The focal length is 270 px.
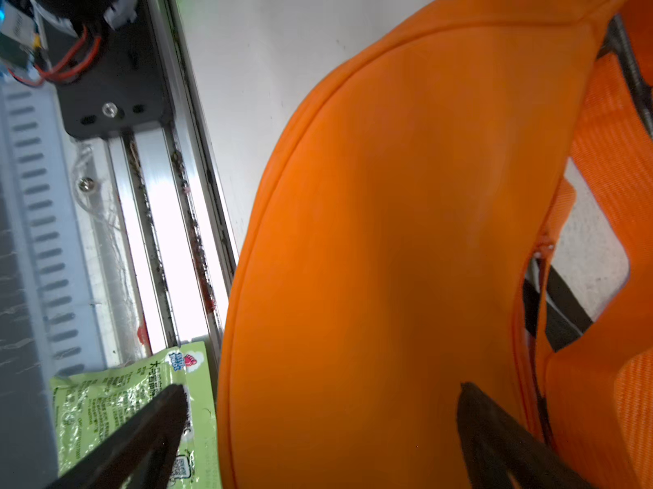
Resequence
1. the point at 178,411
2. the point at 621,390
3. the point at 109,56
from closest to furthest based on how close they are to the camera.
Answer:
the point at 178,411 < the point at 621,390 < the point at 109,56

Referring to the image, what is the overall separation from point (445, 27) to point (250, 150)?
144 mm

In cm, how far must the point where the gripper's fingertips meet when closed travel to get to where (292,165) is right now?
7.9

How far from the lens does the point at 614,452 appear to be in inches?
6.65

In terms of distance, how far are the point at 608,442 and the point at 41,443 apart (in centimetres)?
35.7

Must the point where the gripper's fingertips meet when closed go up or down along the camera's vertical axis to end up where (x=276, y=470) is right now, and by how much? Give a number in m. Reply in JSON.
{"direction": "down", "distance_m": 0.032}

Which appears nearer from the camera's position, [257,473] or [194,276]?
[257,473]

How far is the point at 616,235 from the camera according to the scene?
0.23 metres

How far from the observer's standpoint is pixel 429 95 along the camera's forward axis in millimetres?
121

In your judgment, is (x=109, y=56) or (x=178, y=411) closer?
(x=178, y=411)

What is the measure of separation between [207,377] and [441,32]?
22.0cm

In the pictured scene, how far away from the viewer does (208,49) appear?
0.695 feet

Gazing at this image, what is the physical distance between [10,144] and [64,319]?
0.12 m

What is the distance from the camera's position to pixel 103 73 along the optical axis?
0.19 m

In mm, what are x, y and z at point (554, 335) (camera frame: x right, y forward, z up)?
(174, 215, -65)

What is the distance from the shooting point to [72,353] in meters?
0.18

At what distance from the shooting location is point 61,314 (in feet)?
0.61

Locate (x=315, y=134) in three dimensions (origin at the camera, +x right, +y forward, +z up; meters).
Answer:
(-0.004, 0.106, 0.040)

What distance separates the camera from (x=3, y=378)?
177mm

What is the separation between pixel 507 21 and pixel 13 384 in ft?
1.13

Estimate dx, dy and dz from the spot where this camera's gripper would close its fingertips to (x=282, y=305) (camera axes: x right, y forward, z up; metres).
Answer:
(-0.016, 0.010, 0.028)

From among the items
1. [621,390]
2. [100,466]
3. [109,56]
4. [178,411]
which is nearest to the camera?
[100,466]

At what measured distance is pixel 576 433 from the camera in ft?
0.60

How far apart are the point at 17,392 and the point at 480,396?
27.2 cm

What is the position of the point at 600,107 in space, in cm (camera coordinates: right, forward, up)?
(20.5, 20.8, 9.6)

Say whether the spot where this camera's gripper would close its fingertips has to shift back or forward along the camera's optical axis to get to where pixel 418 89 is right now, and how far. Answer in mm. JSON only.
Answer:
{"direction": "forward", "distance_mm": 23}
